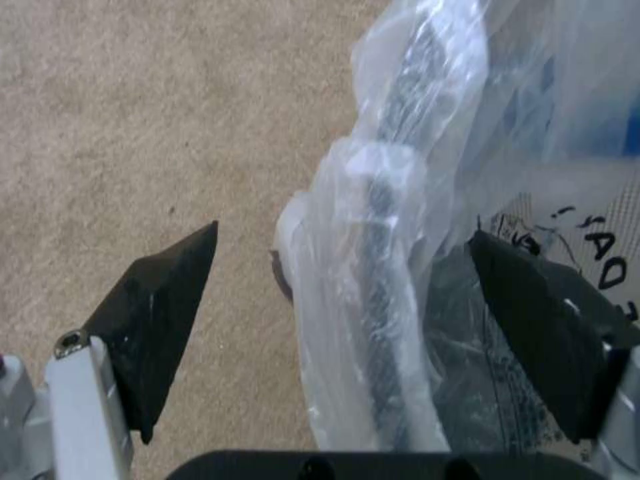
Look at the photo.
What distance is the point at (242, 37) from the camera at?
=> 0.393 m.
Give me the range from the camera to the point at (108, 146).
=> 0.365 m.
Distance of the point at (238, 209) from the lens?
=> 0.357 m.
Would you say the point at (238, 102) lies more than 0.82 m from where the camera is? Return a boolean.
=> False
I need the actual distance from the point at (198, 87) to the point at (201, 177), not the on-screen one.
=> 0.084 m.
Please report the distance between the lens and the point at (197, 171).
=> 0.363 m.
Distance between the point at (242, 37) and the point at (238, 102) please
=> 0.066 m.
